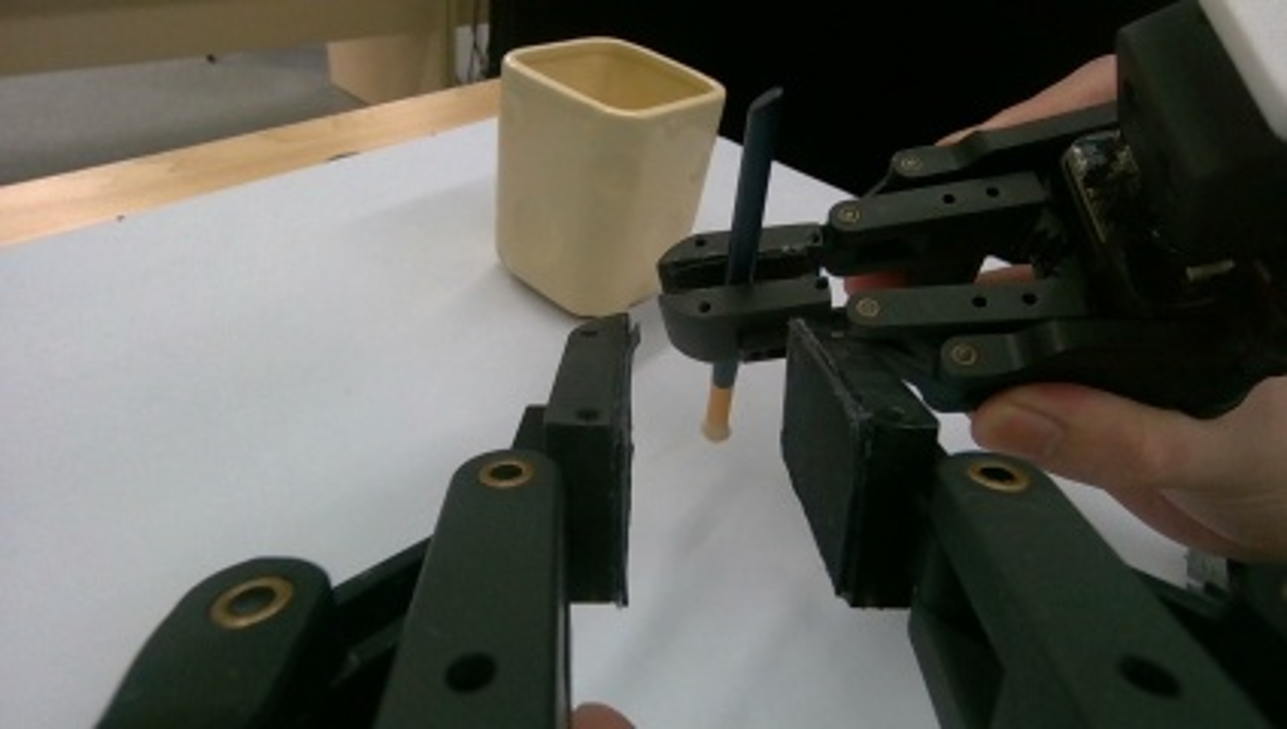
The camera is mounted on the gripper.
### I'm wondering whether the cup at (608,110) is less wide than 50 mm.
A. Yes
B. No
B

